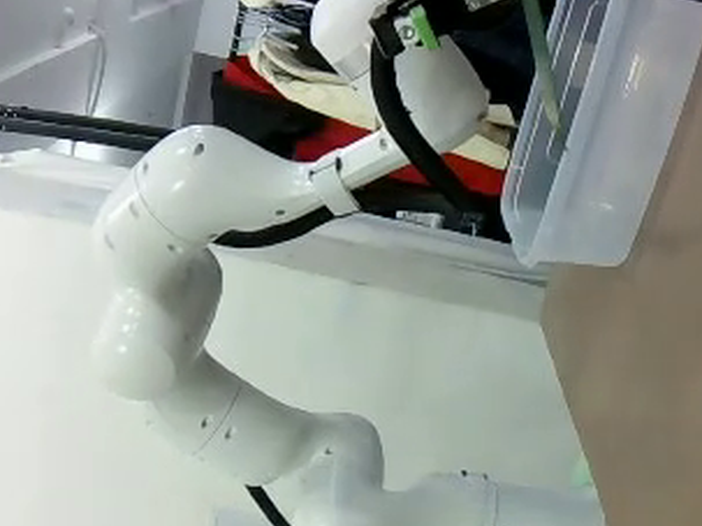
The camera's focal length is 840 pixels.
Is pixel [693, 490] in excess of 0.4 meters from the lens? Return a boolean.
true
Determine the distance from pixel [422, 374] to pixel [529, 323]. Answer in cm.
30.3 centimeters
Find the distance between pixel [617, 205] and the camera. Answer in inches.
29.9 inches
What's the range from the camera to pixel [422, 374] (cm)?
212.4 centimeters
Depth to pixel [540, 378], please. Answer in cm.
212.3 centimeters
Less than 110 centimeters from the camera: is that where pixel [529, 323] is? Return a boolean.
false
